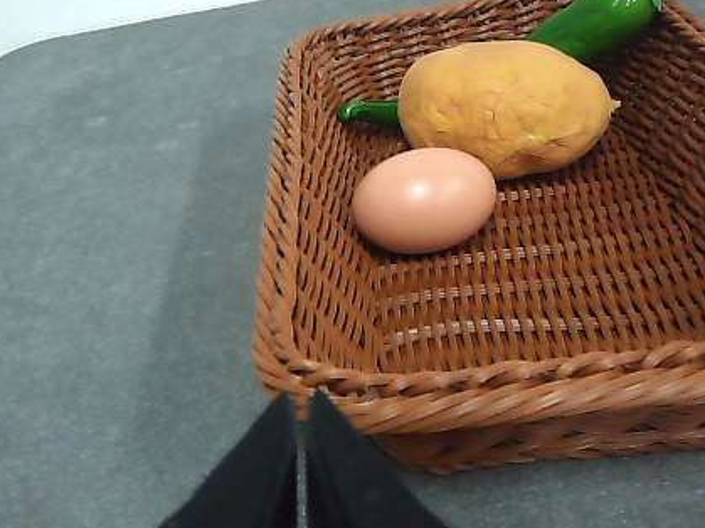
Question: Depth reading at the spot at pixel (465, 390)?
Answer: 19.7 centimetres

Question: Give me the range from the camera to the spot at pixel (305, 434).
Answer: 19.6 centimetres

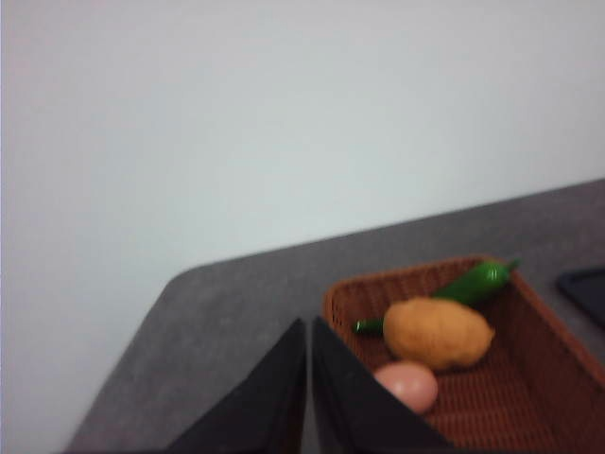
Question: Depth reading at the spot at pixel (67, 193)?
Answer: 71.6 centimetres

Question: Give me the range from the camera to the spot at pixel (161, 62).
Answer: 65.3 centimetres

